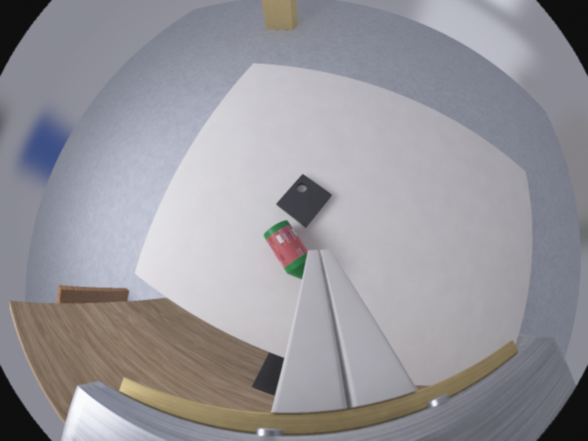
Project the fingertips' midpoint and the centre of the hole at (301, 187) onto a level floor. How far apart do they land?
20.5 cm
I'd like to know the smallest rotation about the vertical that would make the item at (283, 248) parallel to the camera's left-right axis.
57 degrees
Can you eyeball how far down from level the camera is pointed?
75 degrees
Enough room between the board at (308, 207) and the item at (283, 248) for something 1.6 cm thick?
yes
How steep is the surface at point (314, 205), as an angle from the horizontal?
0 degrees
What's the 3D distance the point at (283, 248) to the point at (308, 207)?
13.3 cm
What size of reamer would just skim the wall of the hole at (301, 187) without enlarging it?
2.6 cm
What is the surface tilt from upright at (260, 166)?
90 degrees
